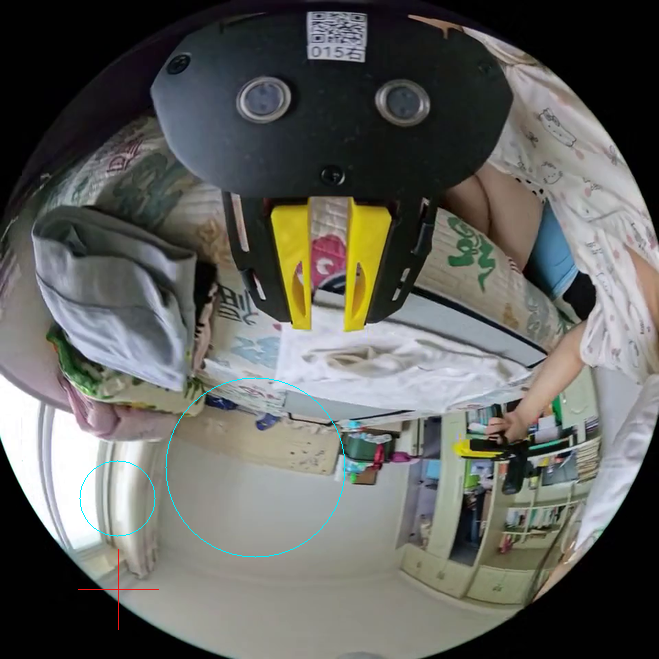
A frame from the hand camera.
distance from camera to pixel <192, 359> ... 41 centimeters
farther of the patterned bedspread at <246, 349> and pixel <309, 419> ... pixel <309, 419>
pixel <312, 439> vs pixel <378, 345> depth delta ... 220 centimeters
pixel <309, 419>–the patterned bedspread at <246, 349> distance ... 187 centimeters
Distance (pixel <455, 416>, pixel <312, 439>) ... 231 centimeters
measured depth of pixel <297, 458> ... 238 centimeters
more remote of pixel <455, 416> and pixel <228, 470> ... pixel <455, 416>
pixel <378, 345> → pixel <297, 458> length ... 282 centimeters
